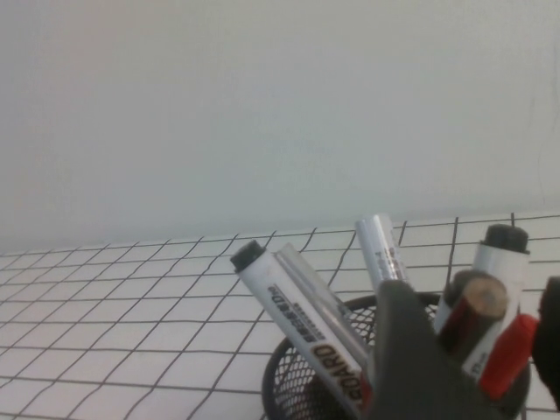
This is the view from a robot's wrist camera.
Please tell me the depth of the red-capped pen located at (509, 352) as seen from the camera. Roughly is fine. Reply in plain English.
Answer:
Looks like 14 cm.
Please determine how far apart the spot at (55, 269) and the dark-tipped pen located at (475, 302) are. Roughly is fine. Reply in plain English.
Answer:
Best guess: 62 cm.
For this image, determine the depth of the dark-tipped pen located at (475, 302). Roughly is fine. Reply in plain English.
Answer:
It's about 13 cm away.
